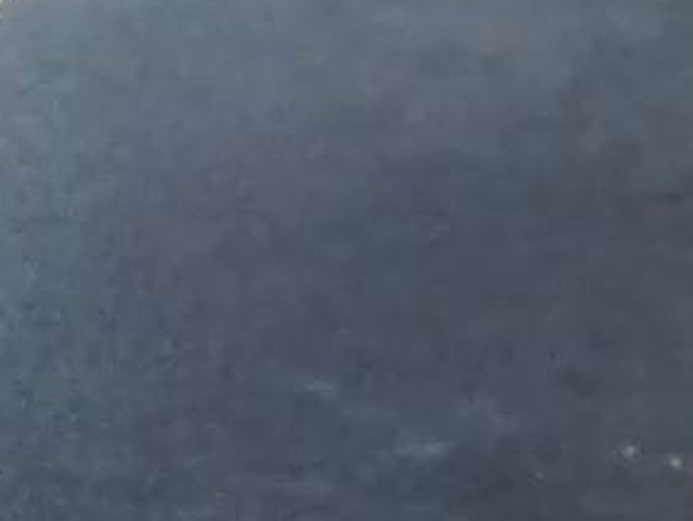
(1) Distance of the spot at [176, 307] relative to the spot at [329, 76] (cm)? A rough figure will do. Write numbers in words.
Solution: Twenty-two centimetres
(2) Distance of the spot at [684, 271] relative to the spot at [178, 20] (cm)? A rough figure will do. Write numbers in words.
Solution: Thirty-one centimetres
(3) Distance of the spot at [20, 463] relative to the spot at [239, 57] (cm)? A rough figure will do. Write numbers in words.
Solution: Thirty-two centimetres
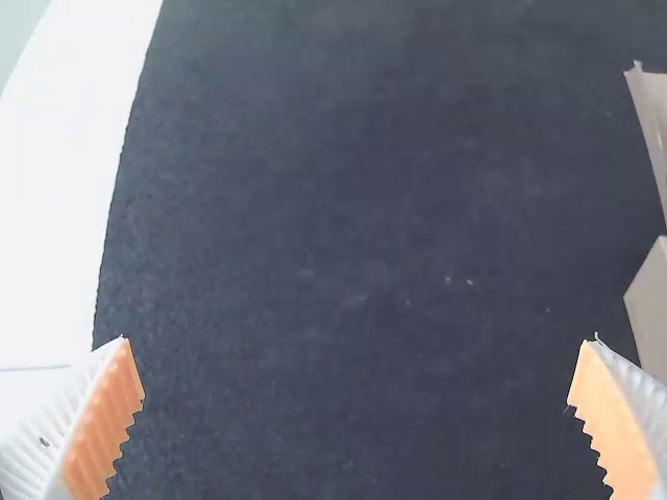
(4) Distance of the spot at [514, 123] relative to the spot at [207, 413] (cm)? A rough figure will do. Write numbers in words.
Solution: Thirty-seven centimetres
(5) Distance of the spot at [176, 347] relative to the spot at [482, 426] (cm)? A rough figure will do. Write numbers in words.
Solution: Twenty-three centimetres
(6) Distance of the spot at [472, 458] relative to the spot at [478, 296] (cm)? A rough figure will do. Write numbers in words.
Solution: Twelve centimetres
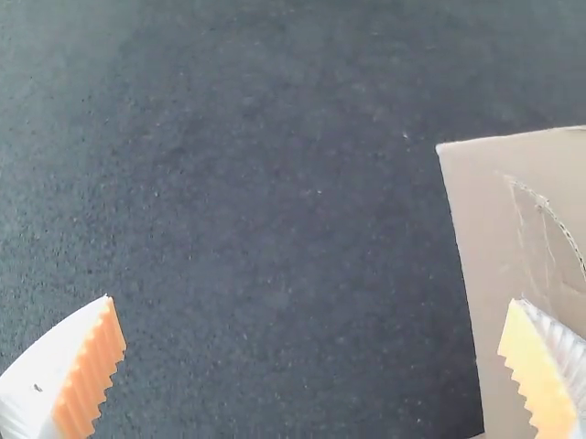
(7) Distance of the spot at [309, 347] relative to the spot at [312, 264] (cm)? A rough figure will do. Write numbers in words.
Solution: Five centimetres
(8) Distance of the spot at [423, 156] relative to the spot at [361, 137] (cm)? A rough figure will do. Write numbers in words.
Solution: Four centimetres
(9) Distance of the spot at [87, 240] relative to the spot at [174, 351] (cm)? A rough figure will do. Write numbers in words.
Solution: Nine centimetres
